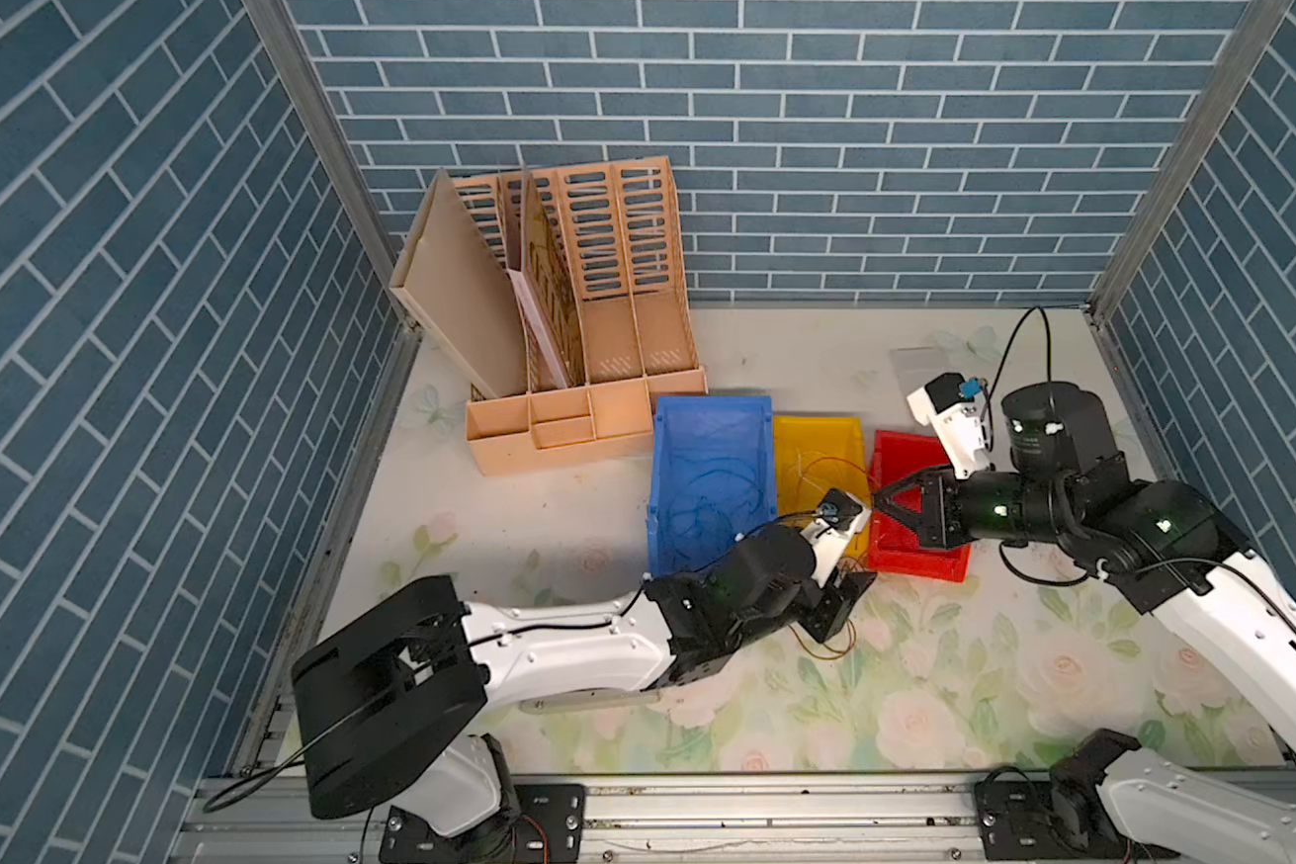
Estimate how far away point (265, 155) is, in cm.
89.2
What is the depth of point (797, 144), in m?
1.040
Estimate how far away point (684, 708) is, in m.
0.828
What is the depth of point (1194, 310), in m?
1.037
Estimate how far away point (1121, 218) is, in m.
1.139
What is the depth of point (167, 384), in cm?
73.3
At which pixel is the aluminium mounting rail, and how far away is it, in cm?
(668, 862), 73.7 cm
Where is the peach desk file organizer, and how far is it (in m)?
(613, 236), 1.116 m
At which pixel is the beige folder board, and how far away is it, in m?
(449, 267), 0.990 m
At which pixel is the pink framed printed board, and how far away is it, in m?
(539, 284), 0.904 m
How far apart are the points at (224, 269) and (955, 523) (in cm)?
81.5
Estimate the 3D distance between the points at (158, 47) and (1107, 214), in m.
1.229
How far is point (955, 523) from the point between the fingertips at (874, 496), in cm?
10.4
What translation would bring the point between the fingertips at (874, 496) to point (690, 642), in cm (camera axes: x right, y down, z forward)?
-17.2, 10.1, -10.7
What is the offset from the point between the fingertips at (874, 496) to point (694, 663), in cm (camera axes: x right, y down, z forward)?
-16.9, 12.0, -10.4
